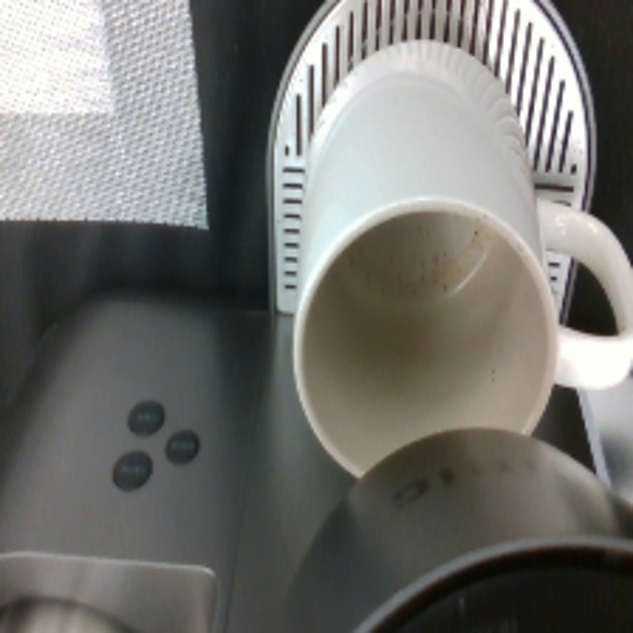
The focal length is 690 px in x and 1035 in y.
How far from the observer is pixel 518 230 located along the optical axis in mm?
230

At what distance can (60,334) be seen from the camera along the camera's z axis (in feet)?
1.183

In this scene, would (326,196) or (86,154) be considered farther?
(86,154)

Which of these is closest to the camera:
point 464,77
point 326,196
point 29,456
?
point 326,196

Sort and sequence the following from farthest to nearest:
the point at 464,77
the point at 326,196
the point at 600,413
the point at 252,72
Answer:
the point at 600,413 > the point at 252,72 > the point at 464,77 > the point at 326,196

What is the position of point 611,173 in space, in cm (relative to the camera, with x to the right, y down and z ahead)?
(13.7, -4.6, 33.7)

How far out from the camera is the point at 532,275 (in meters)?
0.237

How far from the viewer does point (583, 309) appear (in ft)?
1.172

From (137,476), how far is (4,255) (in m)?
0.146

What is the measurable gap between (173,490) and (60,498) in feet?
0.150

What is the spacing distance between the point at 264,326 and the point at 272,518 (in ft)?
0.292

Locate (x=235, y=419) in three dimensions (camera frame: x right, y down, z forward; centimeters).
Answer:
(-4.2, 3.1, 31.7)

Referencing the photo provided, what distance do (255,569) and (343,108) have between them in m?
0.130

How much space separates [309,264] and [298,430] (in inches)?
3.15

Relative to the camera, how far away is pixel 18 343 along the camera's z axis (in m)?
0.406

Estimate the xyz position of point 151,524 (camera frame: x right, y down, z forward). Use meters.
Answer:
(-0.071, 0.056, 0.282)

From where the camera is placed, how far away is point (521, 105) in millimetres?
304

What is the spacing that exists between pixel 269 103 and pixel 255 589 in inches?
6.07

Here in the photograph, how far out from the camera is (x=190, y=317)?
0.360m

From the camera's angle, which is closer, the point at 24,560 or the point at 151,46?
the point at 24,560

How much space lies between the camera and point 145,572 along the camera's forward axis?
10.78 inches

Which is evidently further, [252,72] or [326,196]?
[252,72]

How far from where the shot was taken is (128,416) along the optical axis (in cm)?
31.7
